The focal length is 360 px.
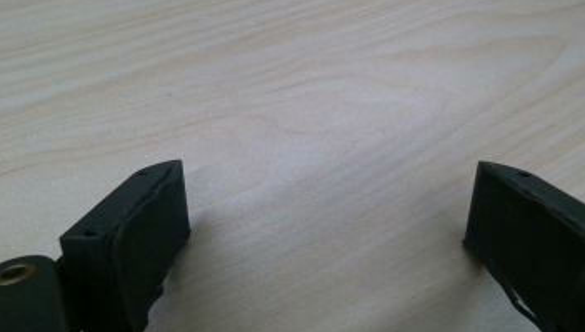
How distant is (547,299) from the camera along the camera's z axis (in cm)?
6.4

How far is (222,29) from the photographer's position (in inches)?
5.64

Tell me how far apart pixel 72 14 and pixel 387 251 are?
153mm

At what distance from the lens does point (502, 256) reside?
7.5cm

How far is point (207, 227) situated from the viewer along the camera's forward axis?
0.106 metres

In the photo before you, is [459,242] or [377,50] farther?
[377,50]

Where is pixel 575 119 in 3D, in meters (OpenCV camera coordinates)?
(0.098, -0.016, 0.122)

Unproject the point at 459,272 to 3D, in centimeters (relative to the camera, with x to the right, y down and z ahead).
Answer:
(4.6, 3.0, 9.9)

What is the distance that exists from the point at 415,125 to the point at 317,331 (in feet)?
0.236

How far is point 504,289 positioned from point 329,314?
4.7 cm

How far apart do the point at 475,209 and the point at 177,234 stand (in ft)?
0.239

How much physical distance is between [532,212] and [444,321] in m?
0.042

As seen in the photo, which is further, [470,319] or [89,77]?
[89,77]

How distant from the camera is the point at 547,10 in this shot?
146 mm

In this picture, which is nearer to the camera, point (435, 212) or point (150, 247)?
point (150, 247)

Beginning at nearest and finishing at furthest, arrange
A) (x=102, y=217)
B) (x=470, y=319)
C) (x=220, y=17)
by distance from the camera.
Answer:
(x=102, y=217)
(x=470, y=319)
(x=220, y=17)

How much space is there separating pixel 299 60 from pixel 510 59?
80 mm

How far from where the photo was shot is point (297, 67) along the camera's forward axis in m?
0.134

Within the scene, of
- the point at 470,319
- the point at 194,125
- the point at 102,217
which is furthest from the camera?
the point at 194,125

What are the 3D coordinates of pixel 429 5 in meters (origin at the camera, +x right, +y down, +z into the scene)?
(0.057, -0.066, 0.148)

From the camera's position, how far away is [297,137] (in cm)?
12.0

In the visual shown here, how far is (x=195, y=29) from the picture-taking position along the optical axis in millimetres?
143

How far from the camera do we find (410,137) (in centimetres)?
11.9
